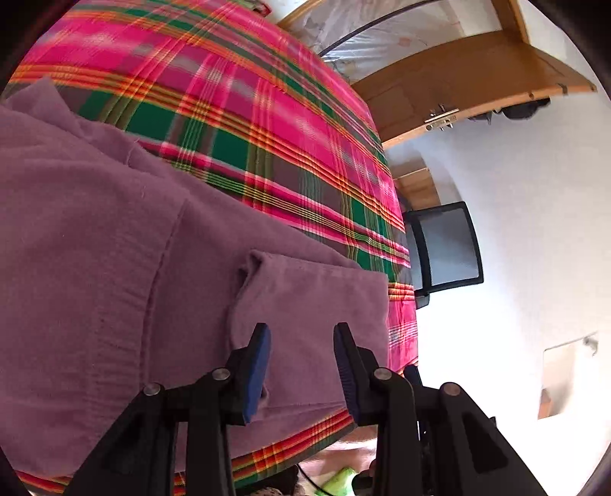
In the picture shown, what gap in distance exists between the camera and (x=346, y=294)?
0.21 metres

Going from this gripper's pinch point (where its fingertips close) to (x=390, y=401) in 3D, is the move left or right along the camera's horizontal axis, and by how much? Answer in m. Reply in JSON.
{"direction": "right", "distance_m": 0.028}

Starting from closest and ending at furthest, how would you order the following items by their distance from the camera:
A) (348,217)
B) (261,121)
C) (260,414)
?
(260,414), (261,121), (348,217)

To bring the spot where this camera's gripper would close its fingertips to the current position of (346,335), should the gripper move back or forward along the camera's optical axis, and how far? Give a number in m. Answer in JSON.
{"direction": "back", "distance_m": 0.023}

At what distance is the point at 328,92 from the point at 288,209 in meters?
0.35

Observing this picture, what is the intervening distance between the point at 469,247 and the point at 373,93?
1171 millimetres

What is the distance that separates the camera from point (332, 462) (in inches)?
17.93

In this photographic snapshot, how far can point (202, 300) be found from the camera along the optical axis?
0.13 m

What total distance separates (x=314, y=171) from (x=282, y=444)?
11.26 inches

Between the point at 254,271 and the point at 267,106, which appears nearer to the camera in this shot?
the point at 254,271

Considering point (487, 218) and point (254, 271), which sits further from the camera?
point (487, 218)

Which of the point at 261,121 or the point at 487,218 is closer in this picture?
the point at 261,121

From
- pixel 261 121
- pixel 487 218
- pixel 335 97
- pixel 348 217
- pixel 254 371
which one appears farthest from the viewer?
pixel 487 218

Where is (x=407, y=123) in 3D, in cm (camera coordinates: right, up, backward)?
(47.7, 66.0, -84.3)

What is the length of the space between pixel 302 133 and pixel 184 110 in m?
0.16

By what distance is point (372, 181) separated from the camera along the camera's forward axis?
0.39 m

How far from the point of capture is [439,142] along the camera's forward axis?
1.12 meters

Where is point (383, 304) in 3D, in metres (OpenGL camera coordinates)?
(0.090, -0.041, -0.247)

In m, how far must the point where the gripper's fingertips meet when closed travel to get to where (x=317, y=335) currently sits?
0.06

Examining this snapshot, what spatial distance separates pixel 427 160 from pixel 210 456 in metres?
1.56

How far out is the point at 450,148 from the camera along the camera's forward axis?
1.07 meters

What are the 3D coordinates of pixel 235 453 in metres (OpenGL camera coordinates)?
(-0.045, -0.126, -0.117)

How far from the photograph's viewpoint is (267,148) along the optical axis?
0.21 meters

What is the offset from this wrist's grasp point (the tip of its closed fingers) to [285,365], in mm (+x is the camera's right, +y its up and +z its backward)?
(-13, -36, -27)

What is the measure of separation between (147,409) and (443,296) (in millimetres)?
1283

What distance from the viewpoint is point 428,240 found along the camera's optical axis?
3.576 feet

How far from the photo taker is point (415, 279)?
3.635ft
